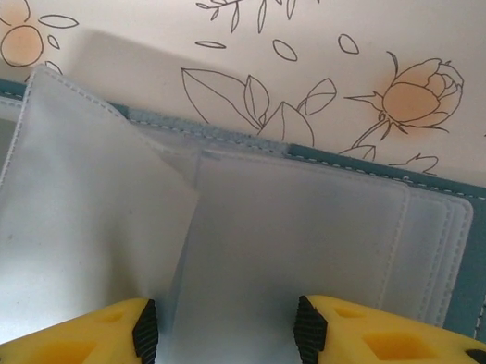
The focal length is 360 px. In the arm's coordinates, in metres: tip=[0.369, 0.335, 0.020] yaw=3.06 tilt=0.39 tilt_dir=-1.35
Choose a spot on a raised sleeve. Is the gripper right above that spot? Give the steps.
Raised sleeve: pixel (74, 194)
Where the gripper would land: (229, 312)
Error right in the picture ≈ -0.036 m
Error up in the picture ≈ 0.032 m
Picture right, in the arm's axes = (cos(yaw), sin(yaw)) = (cos(3.06), sin(3.06)) = (-0.997, 0.082)
Picture up, in the arm's axes = (-sin(yaw), cos(yaw)) = (-0.082, -0.997)
Move = error right × picture right + error up × picture up = -0.036 × (-0.997, 0.082) + 0.032 × (-0.082, -0.997) = (0.033, -0.035) m
New position = tip + move = (0.369, 0.335) + (0.033, -0.035) = (0.402, 0.300) m
Length of the move = √(0.033² + (-0.035)²) = 0.048 m
Lined up (within 0.02 m)? 0.048 ≥ 0.02, so no
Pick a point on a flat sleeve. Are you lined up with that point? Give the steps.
Flat sleeve: pixel (296, 248)
Where the gripper would land: (229, 312)
Error right in the picture ≈ 0.018 m
Error up in the picture ≈ 0.017 m
Picture right, in the arm's axes = (cos(yaw), sin(yaw)) = (cos(3.06), sin(3.06)) = (-0.997, 0.082)
Picture up, in the arm's axes = (-sin(yaw), cos(yaw)) = (-0.082, -0.997)
Move = error right × picture right + error up × picture up = 0.018 × (-0.997, 0.082) + 0.017 × (-0.082, -0.997) = (-0.019, -0.015) m
New position = tip + move = (0.369, 0.335) + (-0.019, -0.015) = (0.350, 0.320) m
Length of the move = √((-0.019)² + (-0.015)²) = 0.024 m
Lined up (within 0.02 m)? 0.024 ≥ 0.02, so no
